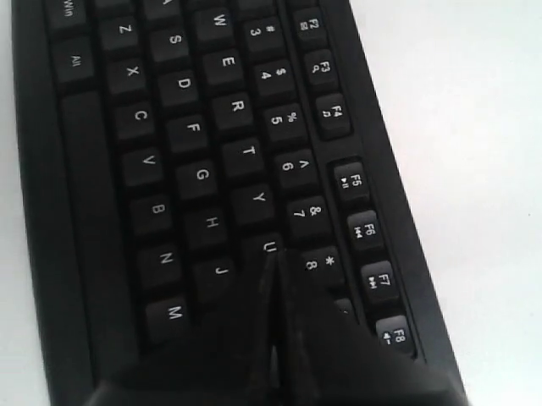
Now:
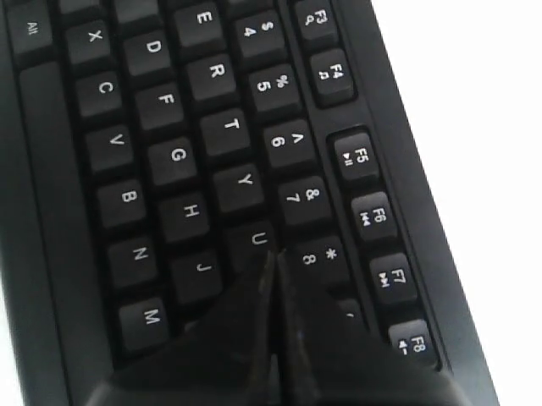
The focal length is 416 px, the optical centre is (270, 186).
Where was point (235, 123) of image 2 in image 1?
[251, 149]
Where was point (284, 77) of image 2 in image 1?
[294, 114]
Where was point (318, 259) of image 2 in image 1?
[319, 265]
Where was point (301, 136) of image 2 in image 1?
[306, 162]
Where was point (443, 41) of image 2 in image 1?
[419, 90]
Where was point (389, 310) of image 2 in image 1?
[376, 309]
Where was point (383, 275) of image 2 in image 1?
[372, 278]
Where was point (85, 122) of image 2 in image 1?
[121, 143]
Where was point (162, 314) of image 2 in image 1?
[184, 310]
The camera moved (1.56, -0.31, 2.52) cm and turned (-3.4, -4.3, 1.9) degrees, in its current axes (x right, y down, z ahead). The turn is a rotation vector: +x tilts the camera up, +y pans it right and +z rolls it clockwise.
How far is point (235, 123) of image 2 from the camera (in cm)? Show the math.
Same point in image 1: (251, 149)
Lens distortion: small
Corrected for the turn = (251, 149) rotated by (3.4, 4.3, -1.9) degrees = (281, 124)
Parallax in x = 281 - 235 = 46 px
Pixels from centre = 281 - 270 = 11 px
Depth = (focal length * move right - pixels from centre * move ahead) / parallax = (416 * 1.56 - 11 * 2.52) / 46 = (648.96 - 27.72) / 46 = 621.24 / 46 = 13.5 cm
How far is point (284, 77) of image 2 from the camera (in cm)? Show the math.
Same point in image 1: (294, 114)
Lens distortion: small
Corrected for the turn = (294, 114) rotated by (3.4, 4.3, -1.9) degrees = (323, 86)
Parallax in x = 323 - 284 = 39 px
Pixels from centre = 323 - 270 = 53 px
Depth = (focal length * move right - pixels from centre * move ahead) / parallax = (416 * 1.56 - 53 * 2.52) / 39 = (648.96 - 133.56) / 39 = 515.4 / 39 = 13.2 cm
